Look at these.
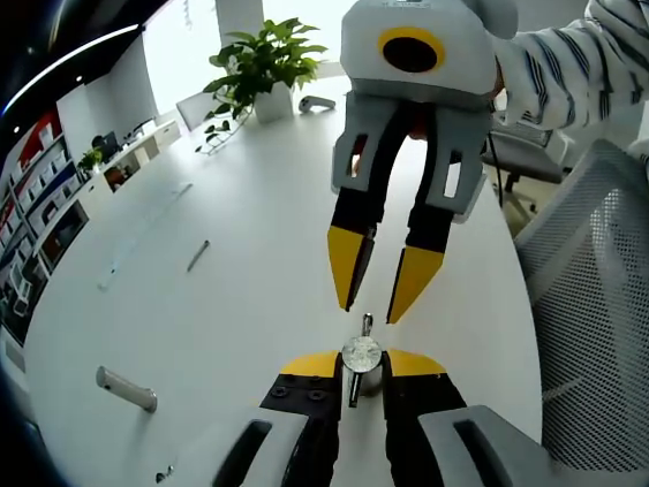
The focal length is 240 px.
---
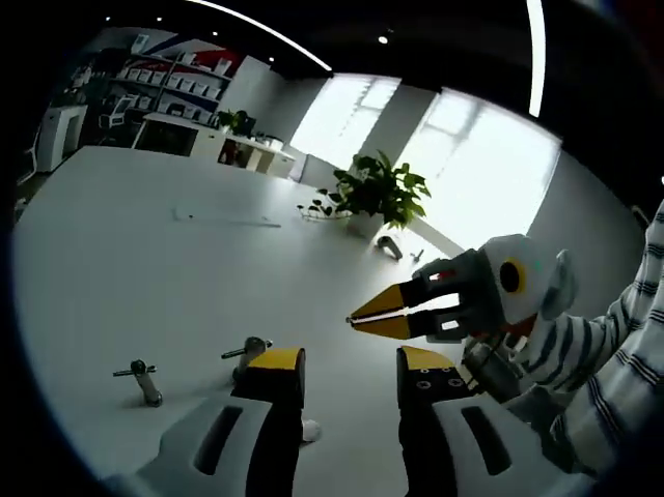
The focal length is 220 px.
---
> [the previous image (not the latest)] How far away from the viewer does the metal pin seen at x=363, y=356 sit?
Close to 111 mm.
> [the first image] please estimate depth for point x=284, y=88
I'd say 654 mm.
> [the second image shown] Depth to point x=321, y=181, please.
Close to 1704 mm.
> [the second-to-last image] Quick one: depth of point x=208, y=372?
Its depth is about 175 mm.
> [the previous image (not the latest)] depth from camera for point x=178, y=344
That's 198 mm.
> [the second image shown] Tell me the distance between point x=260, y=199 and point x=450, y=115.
Around 2650 mm, point to point.
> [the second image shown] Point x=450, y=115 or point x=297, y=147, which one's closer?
The closer one is point x=450, y=115.
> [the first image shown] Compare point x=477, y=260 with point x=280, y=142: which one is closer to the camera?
Looks like point x=477, y=260.
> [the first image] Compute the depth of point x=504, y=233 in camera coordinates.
Its depth is about 221 mm.
